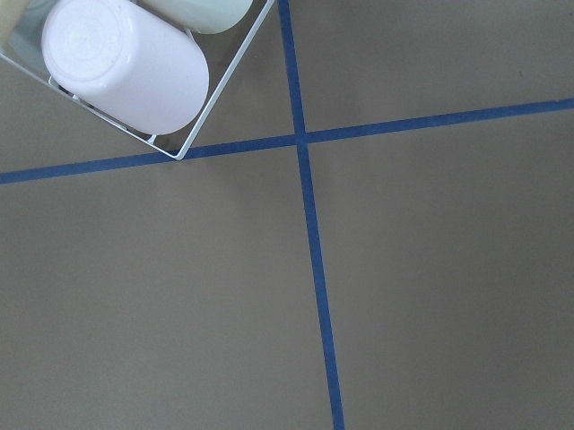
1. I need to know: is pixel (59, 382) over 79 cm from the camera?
No
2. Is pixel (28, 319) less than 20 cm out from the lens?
No
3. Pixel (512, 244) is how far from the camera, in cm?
38.2
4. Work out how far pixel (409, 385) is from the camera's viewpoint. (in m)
0.381
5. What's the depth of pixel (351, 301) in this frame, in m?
0.382
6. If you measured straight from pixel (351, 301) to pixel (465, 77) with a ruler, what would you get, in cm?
23.2
